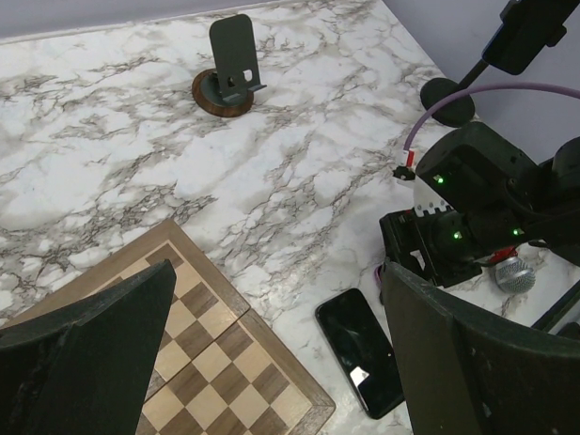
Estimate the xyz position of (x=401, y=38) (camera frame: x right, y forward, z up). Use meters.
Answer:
(0.233, 0.768, 0.372)

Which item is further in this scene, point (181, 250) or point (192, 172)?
point (192, 172)

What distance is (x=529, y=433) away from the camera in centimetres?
6.1

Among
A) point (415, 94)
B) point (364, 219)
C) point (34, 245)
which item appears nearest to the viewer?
point (34, 245)

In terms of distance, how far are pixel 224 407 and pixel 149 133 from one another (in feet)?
1.18

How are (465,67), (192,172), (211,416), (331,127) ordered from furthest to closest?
1. (465,67)
2. (331,127)
3. (192,172)
4. (211,416)

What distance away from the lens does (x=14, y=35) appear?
0.52 metres

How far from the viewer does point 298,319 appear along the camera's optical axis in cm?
44.9

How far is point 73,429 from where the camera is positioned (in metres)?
0.08

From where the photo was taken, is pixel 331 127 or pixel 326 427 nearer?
pixel 326 427

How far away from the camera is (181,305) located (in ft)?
1.30

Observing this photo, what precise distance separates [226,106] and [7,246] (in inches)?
12.80

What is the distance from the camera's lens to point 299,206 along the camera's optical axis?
520mm

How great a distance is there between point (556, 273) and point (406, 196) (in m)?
0.29

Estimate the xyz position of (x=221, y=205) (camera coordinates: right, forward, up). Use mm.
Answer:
(-91, 488, 16)

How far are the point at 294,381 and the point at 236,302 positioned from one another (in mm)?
107

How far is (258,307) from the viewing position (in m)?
0.44

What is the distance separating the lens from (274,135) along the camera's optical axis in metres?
0.56

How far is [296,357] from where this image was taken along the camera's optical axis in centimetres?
42.9

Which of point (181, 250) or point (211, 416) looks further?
point (181, 250)

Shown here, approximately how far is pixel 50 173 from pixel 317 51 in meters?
0.48

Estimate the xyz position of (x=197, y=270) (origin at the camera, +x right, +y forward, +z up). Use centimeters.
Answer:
(-10.4, 41.6, -6.0)

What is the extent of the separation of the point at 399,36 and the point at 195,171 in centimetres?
54.7
